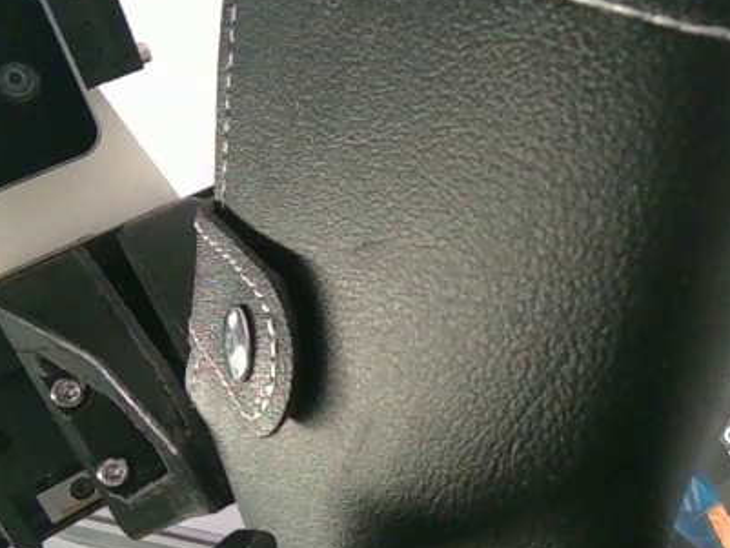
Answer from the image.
* **depth of the surface at (x=659, y=268):** 62 mm
* **which farther the surface at (x=95, y=17) or the surface at (x=82, y=337):** the surface at (x=95, y=17)
* **spatial distance the surface at (x=659, y=268) to the surface at (x=117, y=337):** 111 mm
